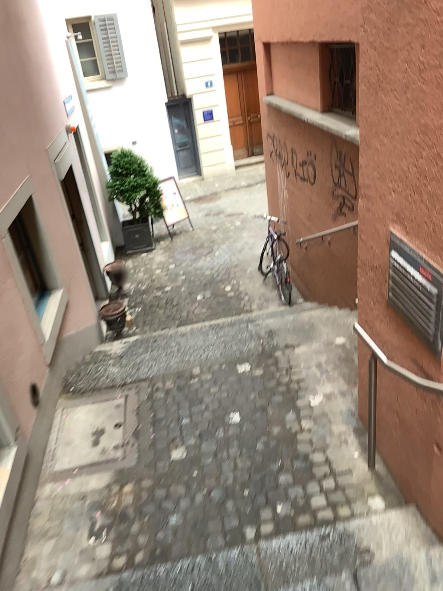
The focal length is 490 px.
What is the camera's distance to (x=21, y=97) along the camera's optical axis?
4496 mm

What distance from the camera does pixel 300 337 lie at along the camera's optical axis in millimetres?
4391

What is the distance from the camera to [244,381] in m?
3.91

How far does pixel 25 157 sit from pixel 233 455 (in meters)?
3.11

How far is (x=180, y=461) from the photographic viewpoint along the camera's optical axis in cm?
319

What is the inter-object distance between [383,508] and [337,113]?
3.49 meters

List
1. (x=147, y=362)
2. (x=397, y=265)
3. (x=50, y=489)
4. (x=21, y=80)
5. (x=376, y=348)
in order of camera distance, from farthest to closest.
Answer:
(x=21, y=80) → (x=147, y=362) → (x=50, y=489) → (x=376, y=348) → (x=397, y=265)

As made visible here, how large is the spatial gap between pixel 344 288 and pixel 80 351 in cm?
259

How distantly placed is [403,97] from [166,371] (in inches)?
115

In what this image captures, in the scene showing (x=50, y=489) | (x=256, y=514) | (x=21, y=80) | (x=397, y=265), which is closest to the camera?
(x=397, y=265)

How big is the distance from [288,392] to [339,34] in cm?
285

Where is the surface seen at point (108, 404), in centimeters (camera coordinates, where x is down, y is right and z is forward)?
(90, -88, 386)

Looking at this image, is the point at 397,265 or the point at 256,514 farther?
the point at 256,514

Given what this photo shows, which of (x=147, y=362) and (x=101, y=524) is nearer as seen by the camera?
(x=101, y=524)

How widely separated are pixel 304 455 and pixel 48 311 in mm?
2429

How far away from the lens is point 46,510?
2.95 m

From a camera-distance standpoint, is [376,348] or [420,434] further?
[376,348]

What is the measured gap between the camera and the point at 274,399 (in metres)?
3.62

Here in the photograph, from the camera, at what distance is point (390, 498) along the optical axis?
2658 millimetres

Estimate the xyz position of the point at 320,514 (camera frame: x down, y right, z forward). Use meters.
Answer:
(1.21, 0.54, 2.64)

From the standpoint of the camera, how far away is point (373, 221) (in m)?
2.45

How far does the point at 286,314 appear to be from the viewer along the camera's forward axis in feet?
16.2

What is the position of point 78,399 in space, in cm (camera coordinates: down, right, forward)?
(88, -114, 396)
